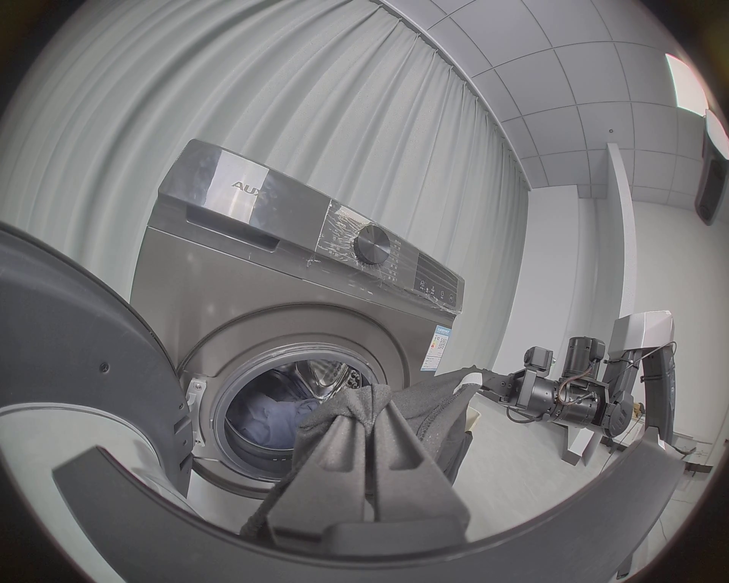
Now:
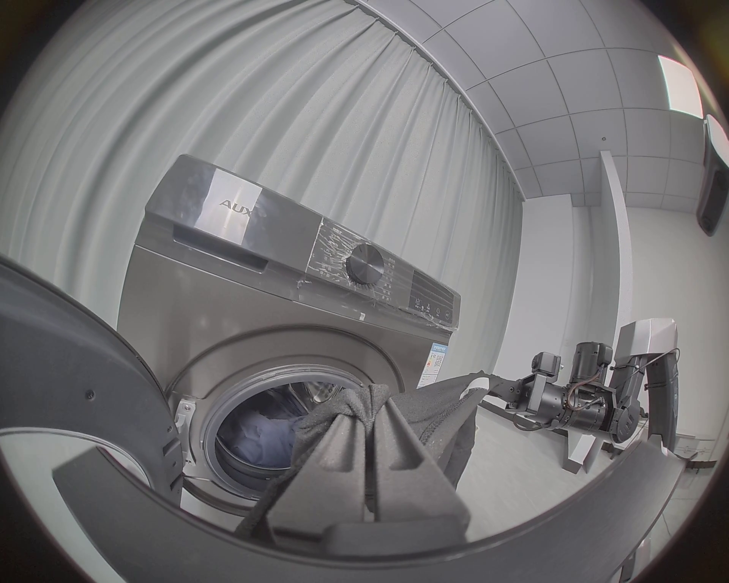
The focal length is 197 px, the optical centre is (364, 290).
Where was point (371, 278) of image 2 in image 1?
[378, 258]
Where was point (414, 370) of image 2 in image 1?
[419, 352]
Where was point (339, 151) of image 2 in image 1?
[344, 136]
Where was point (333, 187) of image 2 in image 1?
[338, 173]
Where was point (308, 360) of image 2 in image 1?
[316, 339]
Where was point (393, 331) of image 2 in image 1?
[399, 312]
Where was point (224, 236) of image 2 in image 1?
[236, 216]
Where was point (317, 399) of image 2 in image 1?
[322, 382]
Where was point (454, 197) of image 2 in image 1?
[459, 184]
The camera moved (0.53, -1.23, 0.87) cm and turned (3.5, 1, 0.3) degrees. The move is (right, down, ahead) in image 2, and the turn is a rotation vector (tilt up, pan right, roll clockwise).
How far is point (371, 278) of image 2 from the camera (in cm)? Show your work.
Same point in image 1: (378, 258)
Lens distortion: small
Without the rotation = (378, 258) rotated by (-3.5, -1, -0.3) degrees = (374, 270)
Parallax in y = 270 - 278 = -8 px, too small to triangulate
Estimated depth: about 28.9 cm
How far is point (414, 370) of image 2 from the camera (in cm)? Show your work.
Same point in image 1: (419, 352)
Lens distortion: small
Without the rotation = (419, 352) rotated by (-3.5, -1, -0.3) degrees = (417, 365)
Parallax in y = 365 - 370 = -5 px, too small to triangulate
Estimated depth: about 39.3 cm
